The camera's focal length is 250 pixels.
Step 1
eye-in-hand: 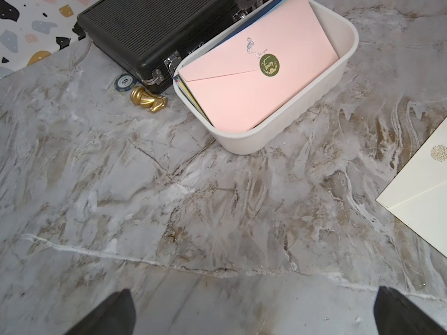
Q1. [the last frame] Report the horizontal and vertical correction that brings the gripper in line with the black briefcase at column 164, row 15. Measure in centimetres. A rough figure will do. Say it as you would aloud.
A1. fourteen centimetres to the left, then ten centimetres up

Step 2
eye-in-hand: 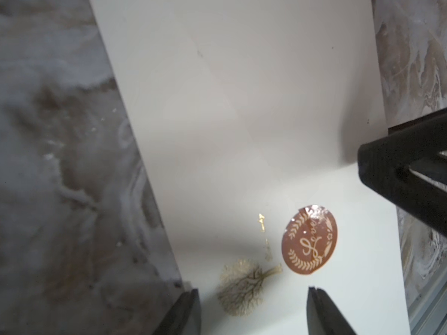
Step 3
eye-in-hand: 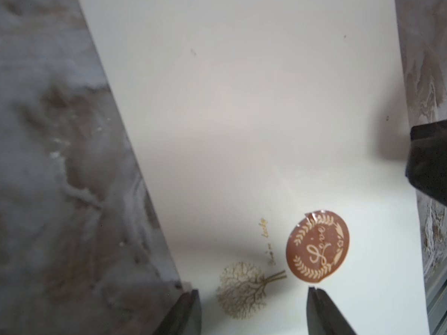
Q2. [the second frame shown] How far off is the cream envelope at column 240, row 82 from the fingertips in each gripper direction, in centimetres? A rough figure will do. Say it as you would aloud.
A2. one centimetre to the left, then seven centimetres up, then four centimetres forward

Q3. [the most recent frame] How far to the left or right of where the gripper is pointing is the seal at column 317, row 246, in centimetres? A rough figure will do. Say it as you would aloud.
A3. three centimetres to the right

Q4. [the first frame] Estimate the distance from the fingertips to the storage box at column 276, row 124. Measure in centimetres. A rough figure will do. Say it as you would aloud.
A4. twenty-four centimetres

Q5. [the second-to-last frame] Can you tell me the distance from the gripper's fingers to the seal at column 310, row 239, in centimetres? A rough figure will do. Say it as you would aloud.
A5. four centimetres

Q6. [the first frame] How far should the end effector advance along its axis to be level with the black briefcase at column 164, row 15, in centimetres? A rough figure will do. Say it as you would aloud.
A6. forty centimetres

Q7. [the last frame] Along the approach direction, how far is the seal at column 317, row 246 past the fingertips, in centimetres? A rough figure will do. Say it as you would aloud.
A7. three centimetres

